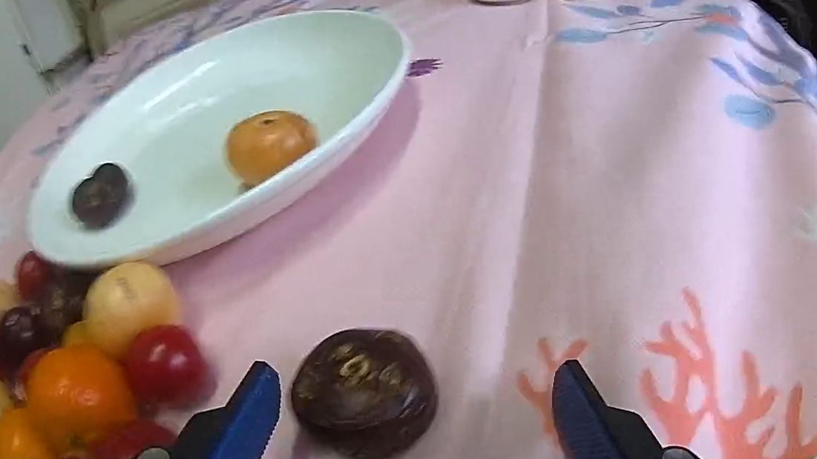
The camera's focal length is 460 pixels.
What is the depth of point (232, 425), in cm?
8.2
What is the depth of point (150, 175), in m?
0.25
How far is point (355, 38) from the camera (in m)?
0.29
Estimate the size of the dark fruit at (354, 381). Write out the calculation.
Physical span ≈ 3.9 cm
Edges: (319, 343), (413, 445)
Apparent span = √((413 − 319)² + (445 − 343)²) = 139 px
